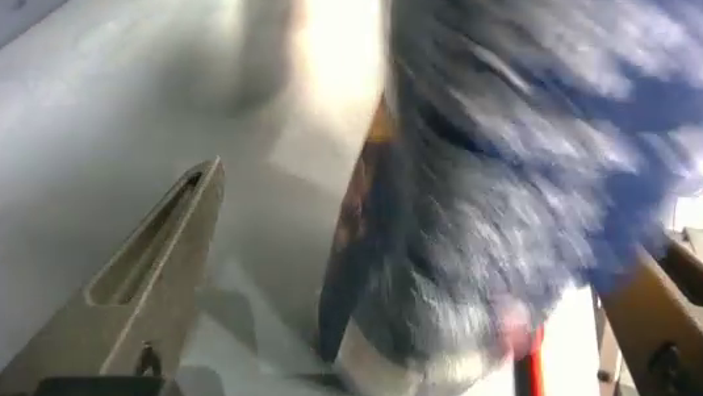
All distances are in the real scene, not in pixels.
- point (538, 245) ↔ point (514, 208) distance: 0.9 cm
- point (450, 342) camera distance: 8.7 cm
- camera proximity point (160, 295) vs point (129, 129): Point (160, 295)
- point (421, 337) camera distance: 8.9 cm
